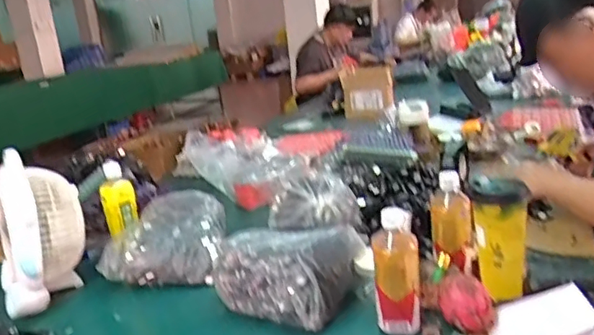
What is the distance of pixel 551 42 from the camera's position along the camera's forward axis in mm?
1258

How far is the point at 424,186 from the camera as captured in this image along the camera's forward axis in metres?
1.161

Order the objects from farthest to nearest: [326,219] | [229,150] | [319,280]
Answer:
[229,150], [326,219], [319,280]

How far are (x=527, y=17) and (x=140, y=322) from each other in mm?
1027

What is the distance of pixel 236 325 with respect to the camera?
924 millimetres

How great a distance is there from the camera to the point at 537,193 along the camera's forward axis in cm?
122.3

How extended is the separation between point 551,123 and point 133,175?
133.2 cm

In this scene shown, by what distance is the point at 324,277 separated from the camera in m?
0.891

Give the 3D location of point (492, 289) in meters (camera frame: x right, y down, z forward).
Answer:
(0.314, 0.196, 0.915)

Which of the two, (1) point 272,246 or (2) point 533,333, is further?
(1) point 272,246

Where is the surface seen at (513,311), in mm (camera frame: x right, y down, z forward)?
(309, 205, 814)

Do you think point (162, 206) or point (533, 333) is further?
point (162, 206)

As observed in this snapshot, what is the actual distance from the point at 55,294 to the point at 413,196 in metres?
0.718

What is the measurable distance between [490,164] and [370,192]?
50.4cm

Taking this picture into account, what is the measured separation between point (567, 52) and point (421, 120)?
426 mm

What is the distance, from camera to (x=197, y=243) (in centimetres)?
107.8

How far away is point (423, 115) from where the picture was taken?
1.552 m

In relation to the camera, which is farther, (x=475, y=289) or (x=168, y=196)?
(x=168, y=196)

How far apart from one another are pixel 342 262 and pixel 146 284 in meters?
0.393

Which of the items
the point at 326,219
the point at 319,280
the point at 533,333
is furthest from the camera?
the point at 326,219

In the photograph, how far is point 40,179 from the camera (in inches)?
39.94

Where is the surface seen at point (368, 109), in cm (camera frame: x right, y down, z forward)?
(29.1, -23.5, 231.2)

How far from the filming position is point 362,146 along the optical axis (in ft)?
4.736
